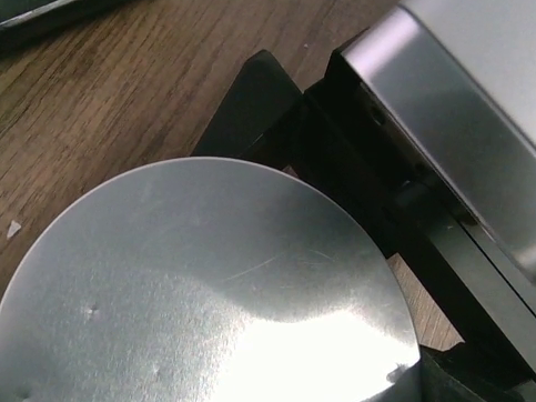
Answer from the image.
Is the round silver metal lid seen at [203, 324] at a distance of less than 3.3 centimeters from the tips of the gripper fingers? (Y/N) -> Y
